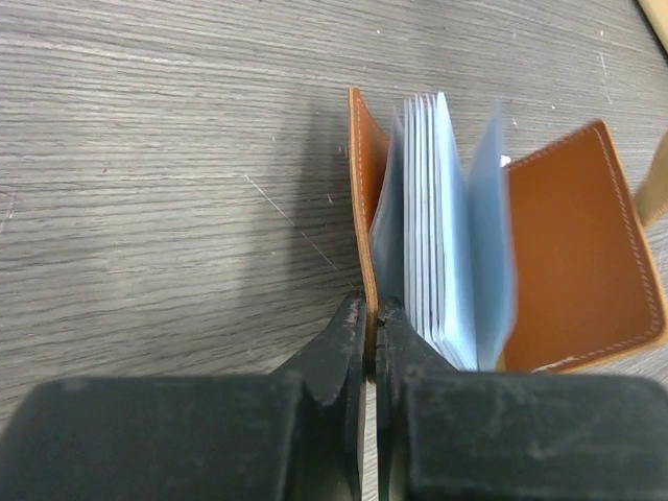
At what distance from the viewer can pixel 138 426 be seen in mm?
33

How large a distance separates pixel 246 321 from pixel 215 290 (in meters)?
0.01

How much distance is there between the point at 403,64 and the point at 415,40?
1.7 cm

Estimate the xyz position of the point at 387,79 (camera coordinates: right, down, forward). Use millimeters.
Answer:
(25, -78, 205)

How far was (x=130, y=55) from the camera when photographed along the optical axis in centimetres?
15.0

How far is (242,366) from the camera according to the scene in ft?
0.52

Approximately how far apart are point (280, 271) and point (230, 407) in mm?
136

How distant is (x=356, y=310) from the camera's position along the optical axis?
125mm

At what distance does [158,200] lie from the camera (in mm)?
150

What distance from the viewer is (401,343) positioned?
0.320 feet

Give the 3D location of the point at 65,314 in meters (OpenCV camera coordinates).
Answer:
(-0.076, 0.018, 0.134)

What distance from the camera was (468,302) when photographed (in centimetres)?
14.3

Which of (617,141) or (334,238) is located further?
(617,141)

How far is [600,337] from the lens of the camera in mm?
141

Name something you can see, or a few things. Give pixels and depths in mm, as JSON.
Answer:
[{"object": "desk", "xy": [143, 157], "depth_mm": 149}, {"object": "wallet", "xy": [581, 239], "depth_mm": 158}]

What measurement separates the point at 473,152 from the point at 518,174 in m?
0.05

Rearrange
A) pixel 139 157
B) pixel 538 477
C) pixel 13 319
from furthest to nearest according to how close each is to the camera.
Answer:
pixel 139 157 → pixel 13 319 → pixel 538 477

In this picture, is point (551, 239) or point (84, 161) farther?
point (551, 239)
